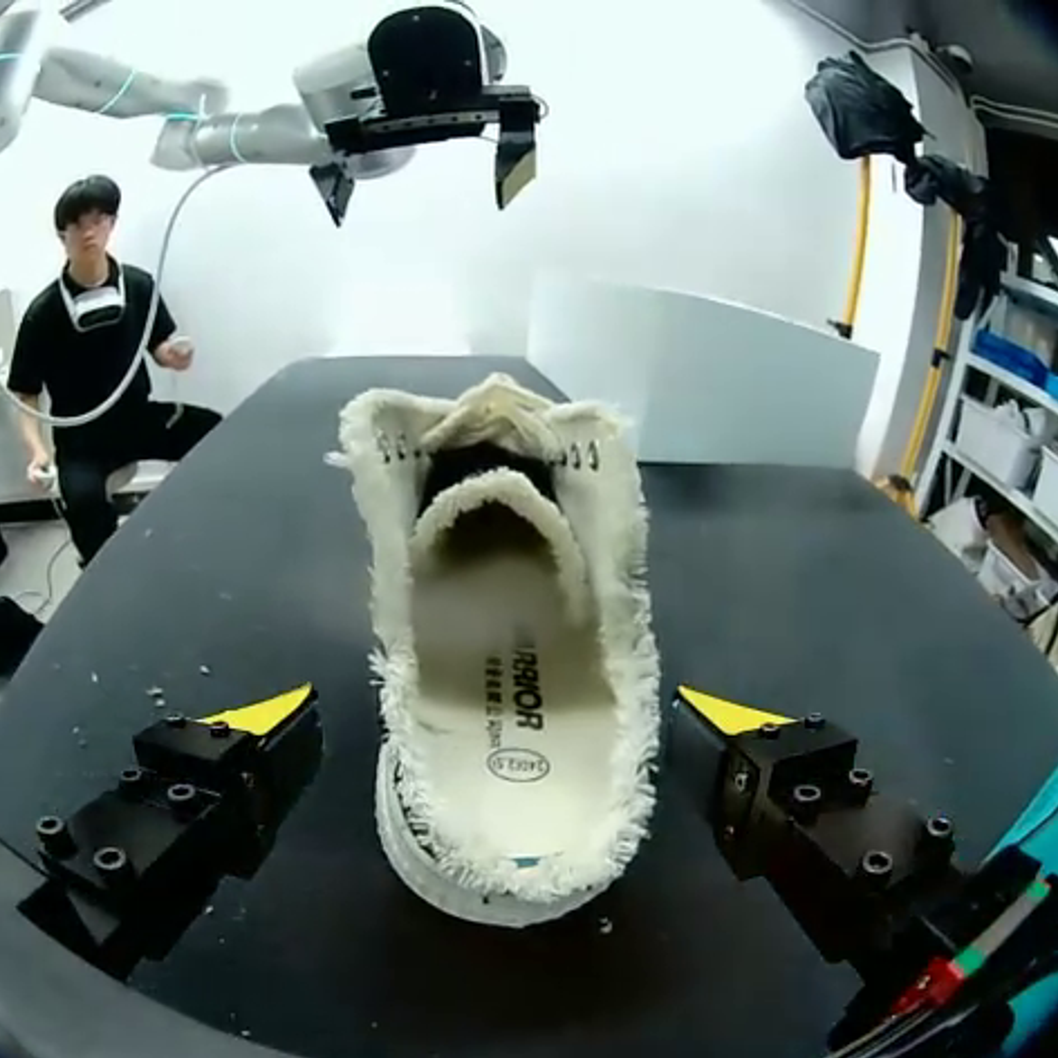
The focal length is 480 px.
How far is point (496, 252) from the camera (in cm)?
134.1
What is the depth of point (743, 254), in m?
1.343
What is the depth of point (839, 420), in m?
0.385
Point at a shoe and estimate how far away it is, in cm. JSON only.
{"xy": [500, 494], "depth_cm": 13.6}
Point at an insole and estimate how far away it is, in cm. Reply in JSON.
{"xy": [514, 695], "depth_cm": 13.8}
